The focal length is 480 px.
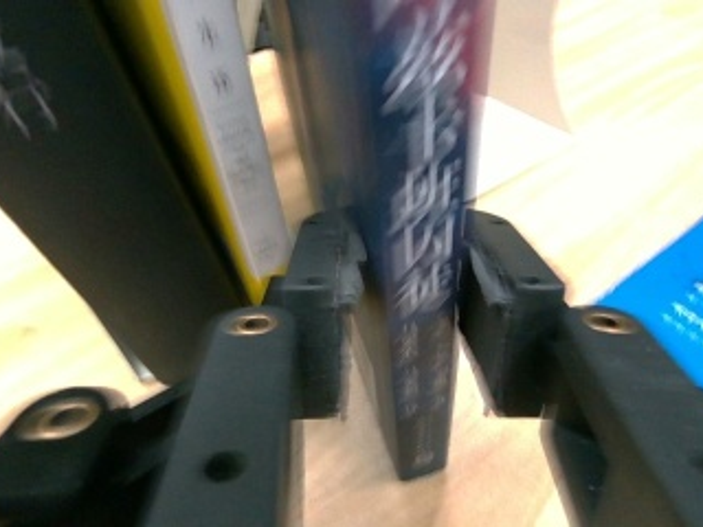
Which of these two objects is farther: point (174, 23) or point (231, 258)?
point (231, 258)

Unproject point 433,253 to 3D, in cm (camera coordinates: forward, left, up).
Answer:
(8.2, -1.4, 0.2)

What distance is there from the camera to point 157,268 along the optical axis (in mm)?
135

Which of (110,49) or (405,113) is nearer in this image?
(405,113)

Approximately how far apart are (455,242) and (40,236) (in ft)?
0.325

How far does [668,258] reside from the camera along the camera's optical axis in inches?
5.81

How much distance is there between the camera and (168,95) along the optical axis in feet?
0.349

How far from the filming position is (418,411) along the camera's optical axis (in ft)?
0.354

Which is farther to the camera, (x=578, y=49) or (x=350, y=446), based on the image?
(x=578, y=49)

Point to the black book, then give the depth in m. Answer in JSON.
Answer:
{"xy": [47, 198], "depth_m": 0.110}

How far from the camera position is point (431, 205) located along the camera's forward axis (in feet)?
0.248

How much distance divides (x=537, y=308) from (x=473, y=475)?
0.085 meters

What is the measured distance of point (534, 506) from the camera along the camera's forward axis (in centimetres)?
13.2

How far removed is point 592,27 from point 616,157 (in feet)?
0.592

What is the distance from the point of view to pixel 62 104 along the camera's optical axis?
9.9 centimetres

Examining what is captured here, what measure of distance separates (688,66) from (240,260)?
0.326m

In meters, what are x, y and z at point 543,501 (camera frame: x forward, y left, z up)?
(0.132, -0.055, -0.068)

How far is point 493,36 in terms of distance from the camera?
10.55 inches
